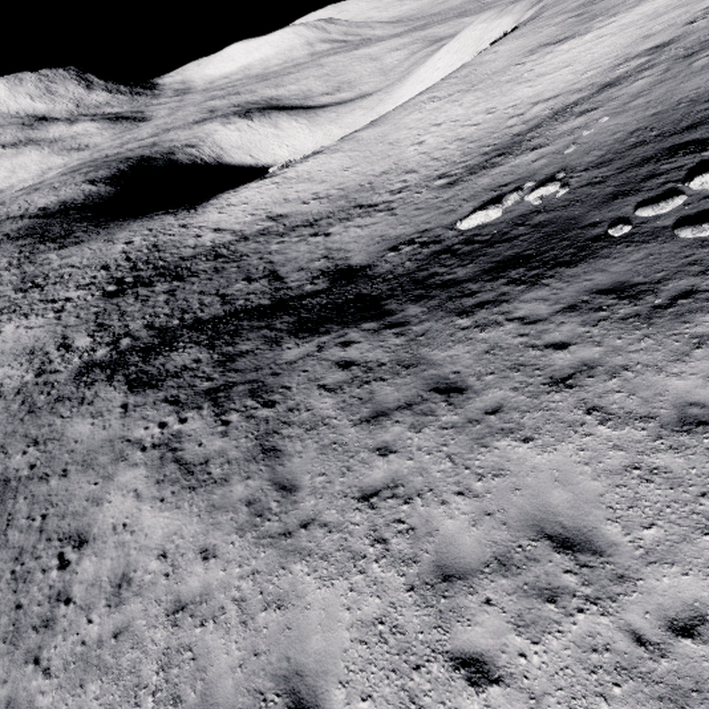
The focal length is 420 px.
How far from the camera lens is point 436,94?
43627mm

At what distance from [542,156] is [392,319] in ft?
47.5

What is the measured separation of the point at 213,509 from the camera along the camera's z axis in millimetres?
10142

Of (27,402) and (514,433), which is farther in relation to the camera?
(27,402)

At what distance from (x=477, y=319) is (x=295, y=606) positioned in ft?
24.6

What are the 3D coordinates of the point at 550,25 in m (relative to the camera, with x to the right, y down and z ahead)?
(20.17, -33.79, 41.13)

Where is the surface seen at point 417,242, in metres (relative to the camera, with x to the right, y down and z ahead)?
(2.99, -5.26, 19.44)

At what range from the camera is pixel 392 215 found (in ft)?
86.1

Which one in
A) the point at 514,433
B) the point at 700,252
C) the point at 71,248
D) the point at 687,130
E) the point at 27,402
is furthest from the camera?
the point at 71,248

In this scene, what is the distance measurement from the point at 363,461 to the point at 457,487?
7.62 ft

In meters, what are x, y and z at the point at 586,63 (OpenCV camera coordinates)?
(17.05, -21.43, 29.35)

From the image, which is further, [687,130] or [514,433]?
[687,130]

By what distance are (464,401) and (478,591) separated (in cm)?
371

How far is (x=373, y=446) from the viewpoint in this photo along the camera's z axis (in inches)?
355

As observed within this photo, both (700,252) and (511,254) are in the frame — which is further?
(511,254)

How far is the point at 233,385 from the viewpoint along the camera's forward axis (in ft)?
49.9

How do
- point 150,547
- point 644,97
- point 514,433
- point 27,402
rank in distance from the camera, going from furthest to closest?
1. point 27,402
2. point 644,97
3. point 150,547
4. point 514,433

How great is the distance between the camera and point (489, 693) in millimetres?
4906

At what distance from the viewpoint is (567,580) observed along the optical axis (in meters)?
5.27

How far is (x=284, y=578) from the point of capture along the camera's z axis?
301 inches

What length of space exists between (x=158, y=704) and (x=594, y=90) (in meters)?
32.9

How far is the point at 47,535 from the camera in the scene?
12668 mm

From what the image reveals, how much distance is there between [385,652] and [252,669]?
2.24 m
